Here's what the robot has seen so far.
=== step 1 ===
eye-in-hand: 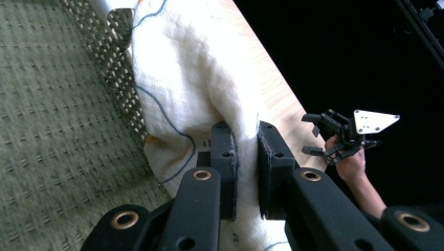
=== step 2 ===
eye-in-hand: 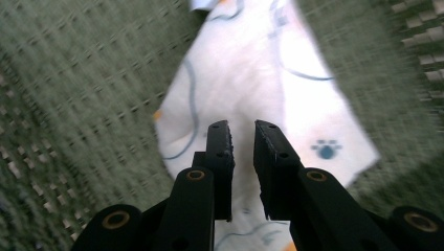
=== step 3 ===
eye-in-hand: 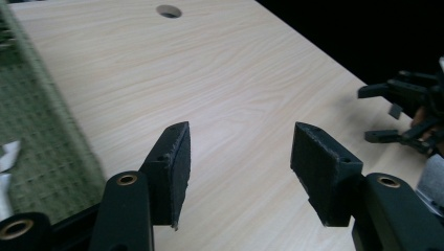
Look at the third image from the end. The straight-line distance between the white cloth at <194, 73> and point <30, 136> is 18.7 centimetres.
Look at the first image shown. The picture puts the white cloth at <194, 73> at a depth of 12.3 centimetres.
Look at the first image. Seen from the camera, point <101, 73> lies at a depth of 27.7 centimetres.
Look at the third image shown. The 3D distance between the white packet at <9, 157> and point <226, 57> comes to 32.4 centimetres.
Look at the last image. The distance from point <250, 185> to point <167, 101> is 15.7 centimetres.
